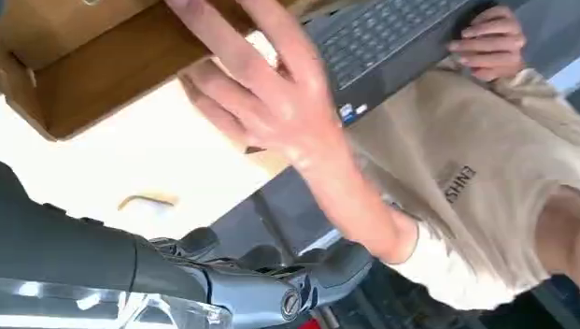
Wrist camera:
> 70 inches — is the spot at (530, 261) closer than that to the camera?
yes
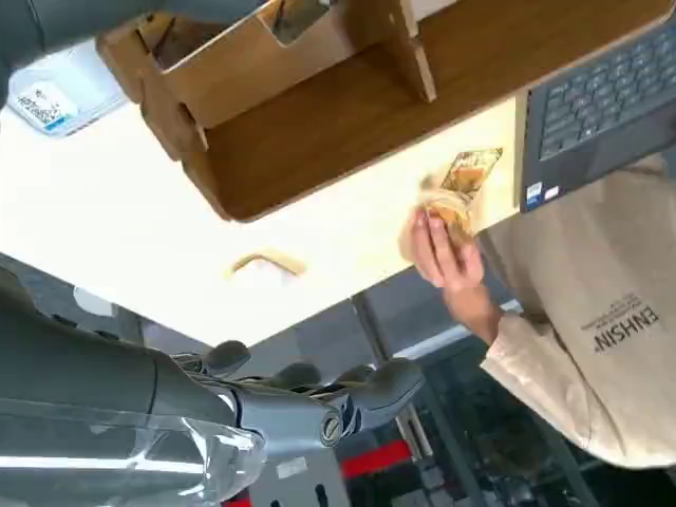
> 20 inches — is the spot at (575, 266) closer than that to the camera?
no
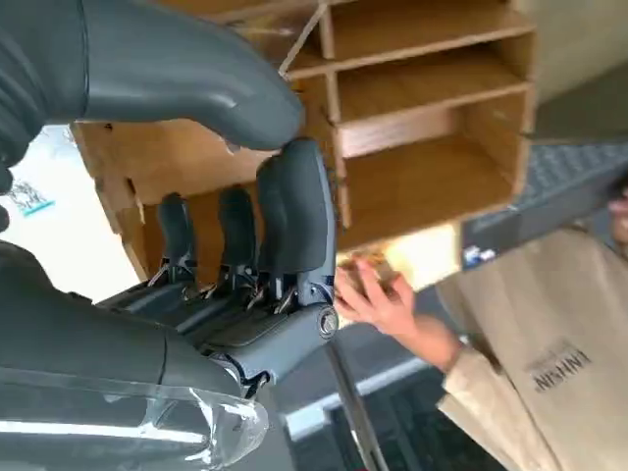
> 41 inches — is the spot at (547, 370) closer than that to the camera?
yes
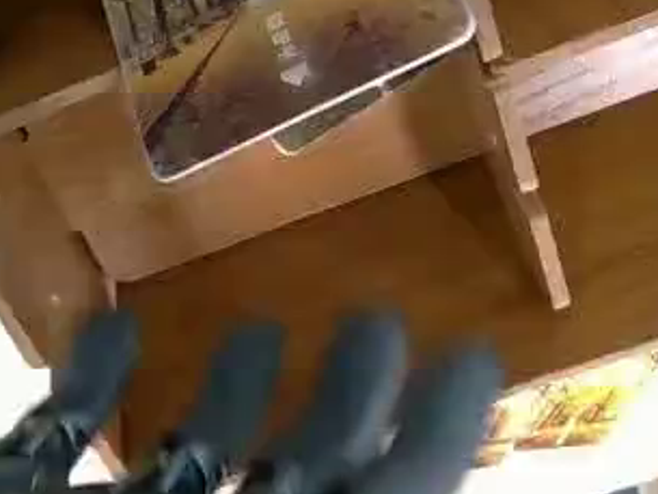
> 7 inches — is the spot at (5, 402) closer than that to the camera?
no
